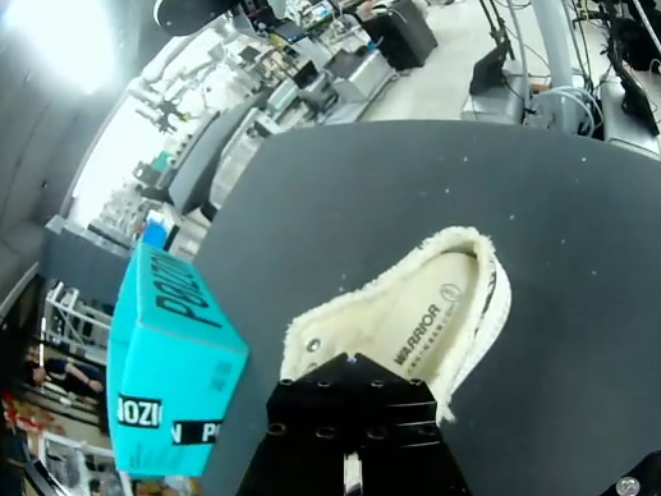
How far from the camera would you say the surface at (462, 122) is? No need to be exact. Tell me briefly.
I'd estimate 27 cm.
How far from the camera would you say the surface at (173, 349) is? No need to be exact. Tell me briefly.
I'd estimate 25 cm.
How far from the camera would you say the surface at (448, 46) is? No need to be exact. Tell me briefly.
I'd estimate 162 cm.
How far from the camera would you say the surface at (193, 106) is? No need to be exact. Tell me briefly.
I'd estimate 345 cm.
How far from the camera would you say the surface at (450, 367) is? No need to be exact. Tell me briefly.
I'd estimate 12 cm.
